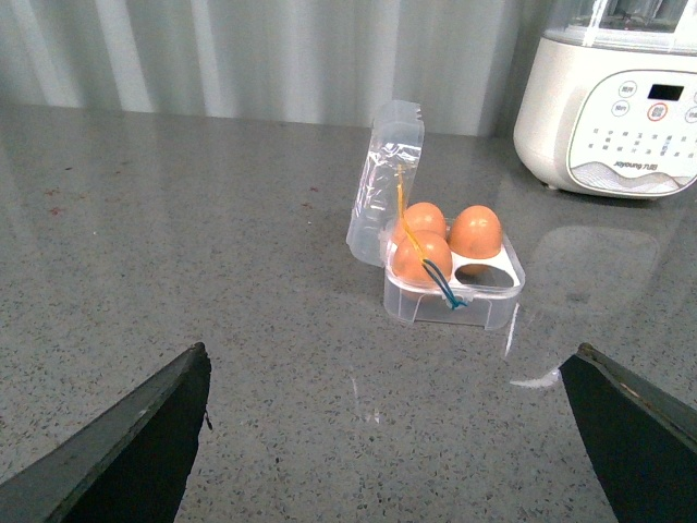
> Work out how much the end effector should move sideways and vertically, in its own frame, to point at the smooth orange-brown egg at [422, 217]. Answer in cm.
4.8 centimetres right, 6.2 centimetres down.
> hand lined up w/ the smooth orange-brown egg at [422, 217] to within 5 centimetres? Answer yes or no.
No.
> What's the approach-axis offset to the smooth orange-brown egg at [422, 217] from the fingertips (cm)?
22.8 centimetres.
